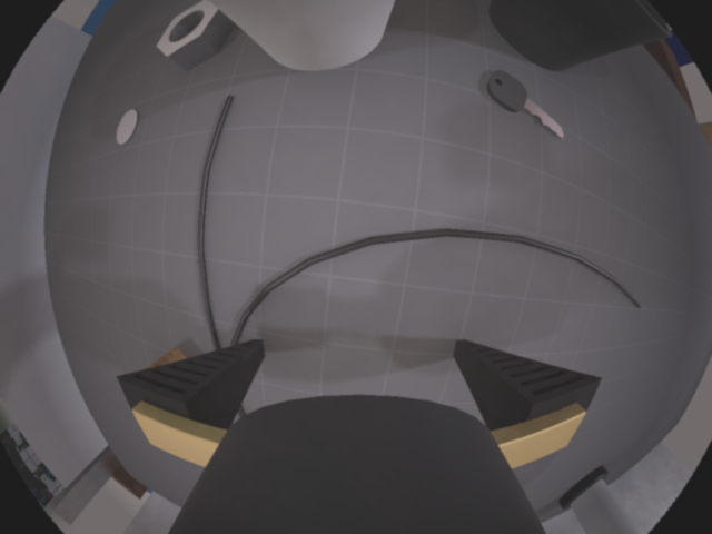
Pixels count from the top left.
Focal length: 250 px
Operator: If I'm looking through this camera, how far away is the coin at x=127, y=127?
Robot: 3.6in
Operator: Is the nut at x=201, y=43 or the spot at x=105, y=383 the nearer one?
Robot: The nut at x=201, y=43
Operator: Which one is deeper in the image, the key at x=517, y=99 or the spot at x=108, y=375?
Robot: The spot at x=108, y=375
Operator: From the camera's viewpoint, is the spot at x=267, y=365 closer in than the spot at x=453, y=120? Write 1 for yes and 0 for no.
Robot: 0
Operator: What's the distance between the coin at x=127, y=127 and the spot at x=105, y=383?
Robot: 9.3in
